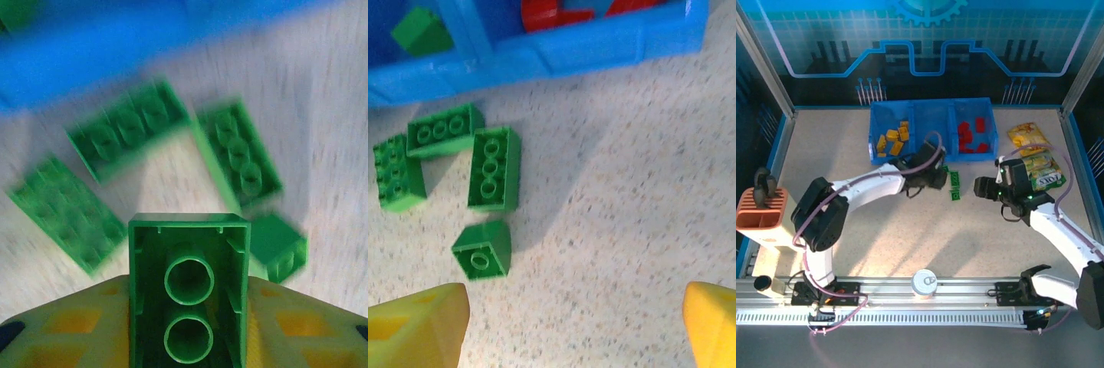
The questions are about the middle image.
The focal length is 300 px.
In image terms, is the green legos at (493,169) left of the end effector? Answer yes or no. Yes.
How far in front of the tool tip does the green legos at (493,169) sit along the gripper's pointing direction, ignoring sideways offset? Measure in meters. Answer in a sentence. The remaining forward travel before the fingers are even with the green legos at (493,169) is 0.148 meters.
